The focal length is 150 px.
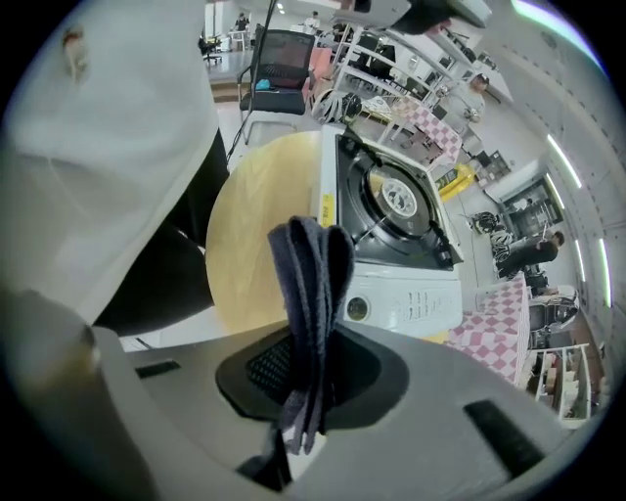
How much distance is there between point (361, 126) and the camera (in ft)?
5.868

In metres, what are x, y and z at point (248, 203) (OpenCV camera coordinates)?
(-0.108, -0.071, 0.226)

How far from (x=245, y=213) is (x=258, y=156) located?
13.1 cm

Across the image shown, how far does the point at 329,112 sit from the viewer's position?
4.694 ft

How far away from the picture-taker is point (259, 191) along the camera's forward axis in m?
0.235

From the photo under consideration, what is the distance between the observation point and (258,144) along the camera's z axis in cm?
119.4

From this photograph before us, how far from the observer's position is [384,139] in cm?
185.3

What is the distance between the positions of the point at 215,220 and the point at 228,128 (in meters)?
1.701

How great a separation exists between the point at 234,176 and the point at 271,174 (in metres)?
0.068

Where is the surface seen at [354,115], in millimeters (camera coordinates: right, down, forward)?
(534, -1725, 1540)

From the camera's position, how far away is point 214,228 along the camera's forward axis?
0.206 meters

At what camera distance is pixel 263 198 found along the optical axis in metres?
0.233

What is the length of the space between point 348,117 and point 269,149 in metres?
2.081

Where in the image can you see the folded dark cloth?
(311, 269)

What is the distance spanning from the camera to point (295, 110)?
858 millimetres
